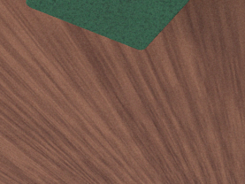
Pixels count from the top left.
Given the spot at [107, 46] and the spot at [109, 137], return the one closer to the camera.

The spot at [107, 46].

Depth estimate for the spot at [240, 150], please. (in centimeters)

About 36.8 centimeters.

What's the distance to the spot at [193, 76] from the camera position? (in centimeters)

About 26.9 centimeters.

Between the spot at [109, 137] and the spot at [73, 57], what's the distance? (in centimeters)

About 12.8 centimeters.

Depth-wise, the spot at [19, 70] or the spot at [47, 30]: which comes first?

The spot at [47, 30].

